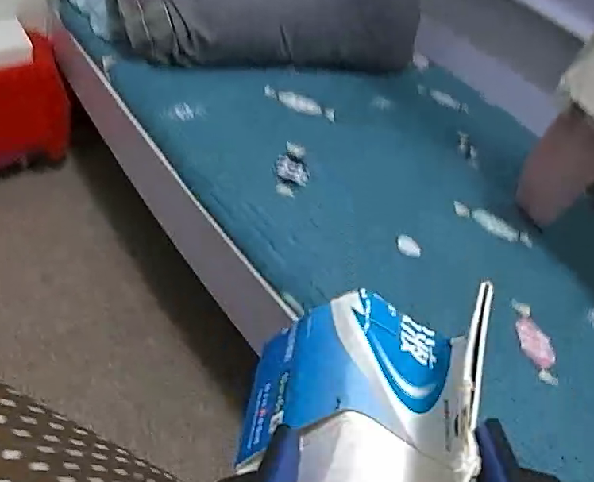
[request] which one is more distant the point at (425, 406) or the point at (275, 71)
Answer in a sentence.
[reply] Of the point at (425, 406) and the point at (275, 71), the more distant from the viewpoint is the point at (275, 71).
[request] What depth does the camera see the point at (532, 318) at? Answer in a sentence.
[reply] The photo places the point at (532, 318) at a depth of 28.6 inches.
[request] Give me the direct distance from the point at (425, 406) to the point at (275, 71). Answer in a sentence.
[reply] The distance separating the point at (425, 406) and the point at (275, 71) is roughly 47.0 inches.
